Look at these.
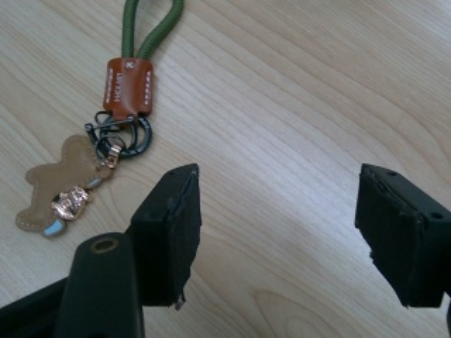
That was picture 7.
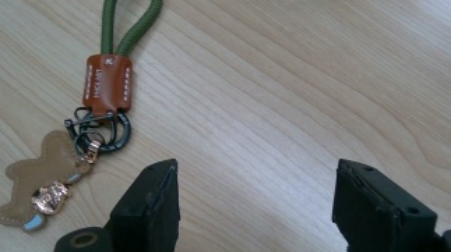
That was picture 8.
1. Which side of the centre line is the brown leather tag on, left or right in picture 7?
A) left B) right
A
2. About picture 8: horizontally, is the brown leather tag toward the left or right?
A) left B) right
A
